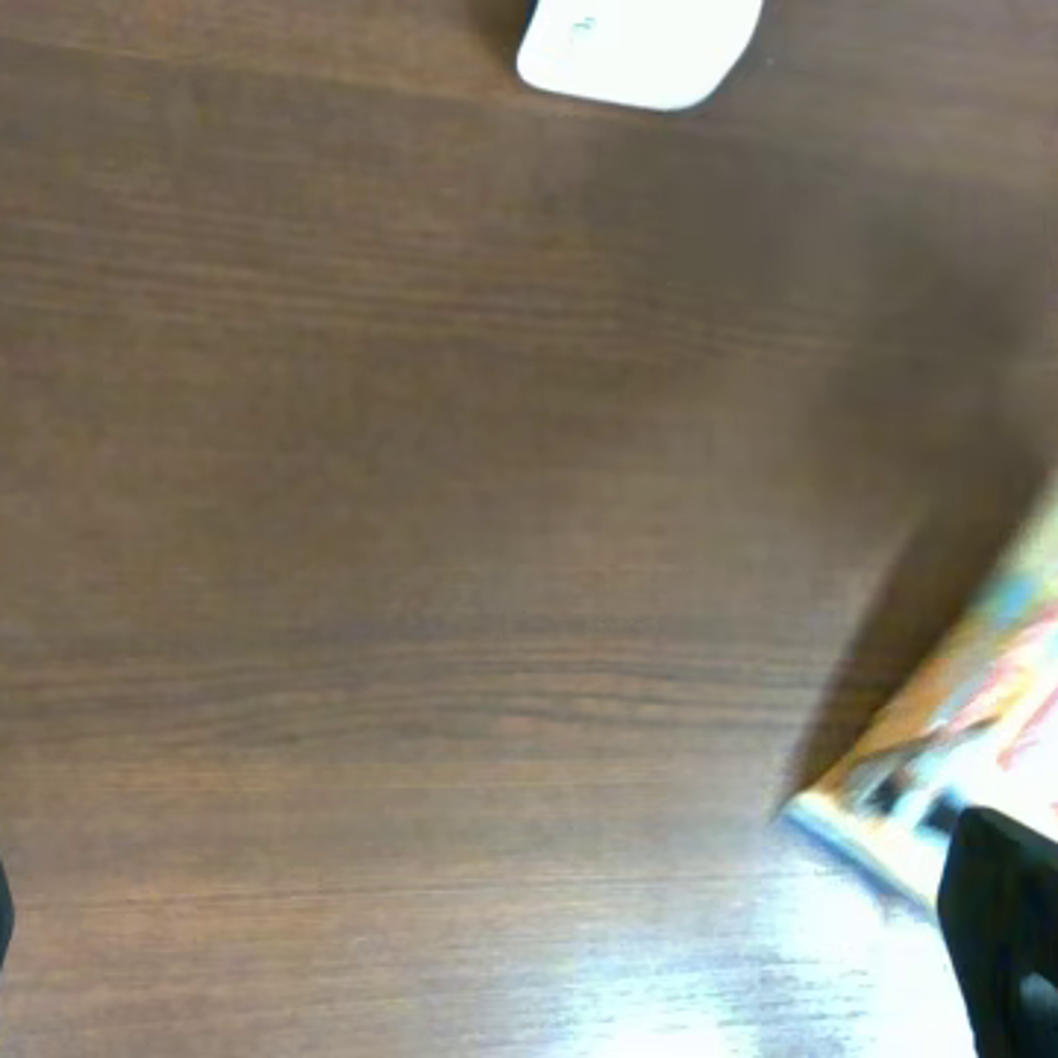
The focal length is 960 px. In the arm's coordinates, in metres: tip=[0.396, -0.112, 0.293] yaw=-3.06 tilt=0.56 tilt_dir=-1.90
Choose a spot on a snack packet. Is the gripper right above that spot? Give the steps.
Snack packet: at (1056, 721)
Where the gripper would land: (294, 649)
Gap right in the image: about 0.327 m
Gap up in the image: about -0.029 m
Image right, in the arm's axes = (cos(yaw), sin(yaw)) = (cos(-3.06), sin(-3.06)) = (-0.997, -0.082)
Image up, in the arm's axes = (-sin(yaw), cos(yaw)) = (0.082, -0.997)
Move = gap right * image right + gap up * image up = 0.327 * (-0.997, -0.082) + (-0.029) * (0.082, -0.997) = (-0.328, 0.002) m
Target = tip + move = (0.396, -0.112) + (-0.328, 0.002) = (0.068, -0.110) m
Length of the move = sqrt((-0.328)^2 + 0.002^2) = 0.328 m
Lined up (within 0.02 m)? 0.328 >= 0.02, so no
